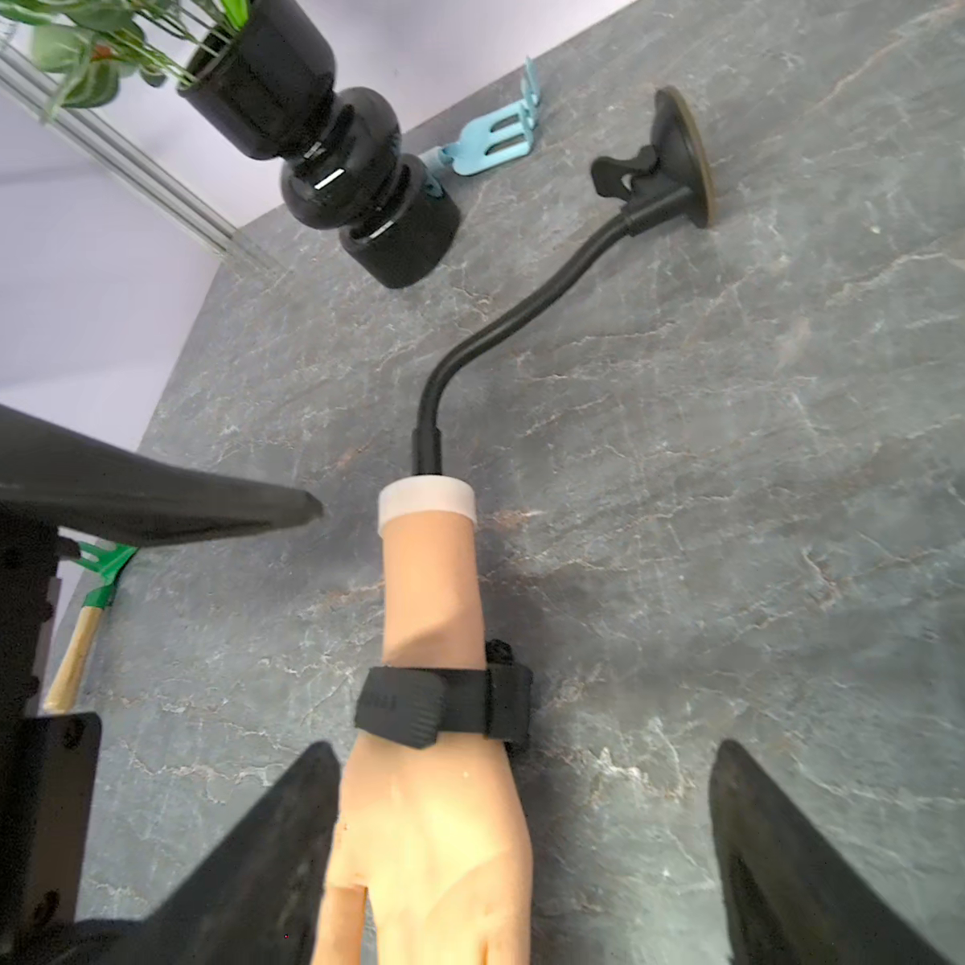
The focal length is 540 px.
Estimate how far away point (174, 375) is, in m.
0.67
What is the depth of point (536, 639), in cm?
26.1
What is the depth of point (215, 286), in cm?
71.1
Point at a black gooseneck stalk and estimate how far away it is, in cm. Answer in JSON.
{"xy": [661, 182], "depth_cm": 29.0}
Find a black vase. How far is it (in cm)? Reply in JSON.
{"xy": [259, 88], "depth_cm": 33.1}
